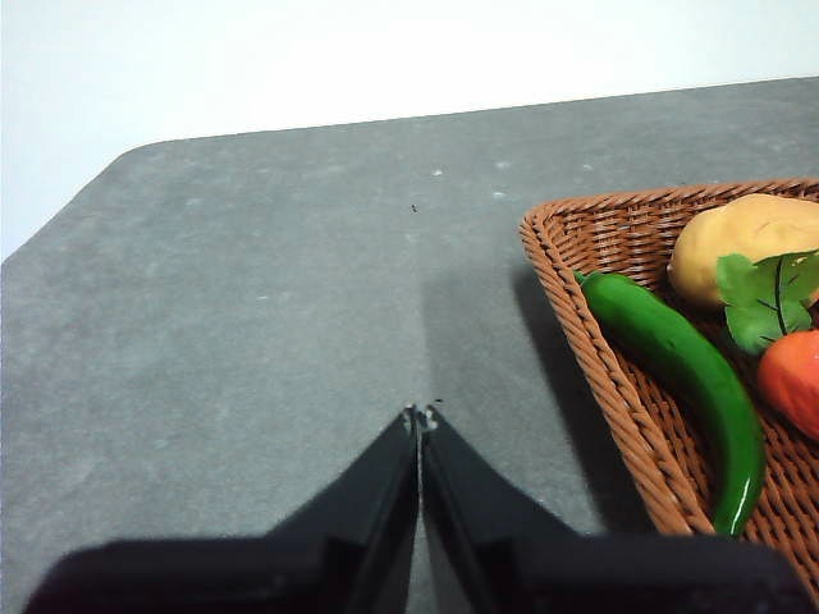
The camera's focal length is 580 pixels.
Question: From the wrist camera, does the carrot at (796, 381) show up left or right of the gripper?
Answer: right

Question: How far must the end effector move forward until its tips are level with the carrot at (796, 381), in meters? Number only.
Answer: 0.099

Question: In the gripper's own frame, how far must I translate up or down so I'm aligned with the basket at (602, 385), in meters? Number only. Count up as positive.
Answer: -0.035

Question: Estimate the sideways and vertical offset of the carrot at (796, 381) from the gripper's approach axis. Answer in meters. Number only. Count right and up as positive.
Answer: [0.155, -0.041]

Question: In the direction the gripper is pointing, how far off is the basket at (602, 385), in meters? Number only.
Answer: 0.084

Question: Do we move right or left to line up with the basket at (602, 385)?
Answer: right

